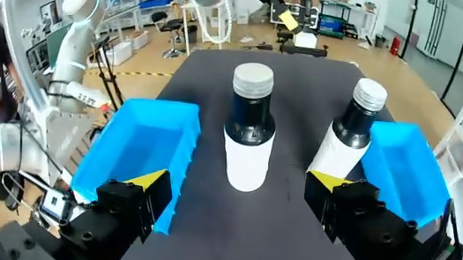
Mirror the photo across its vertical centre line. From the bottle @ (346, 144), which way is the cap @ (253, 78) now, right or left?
right

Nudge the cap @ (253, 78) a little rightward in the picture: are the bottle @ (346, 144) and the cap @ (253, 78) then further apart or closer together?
closer together

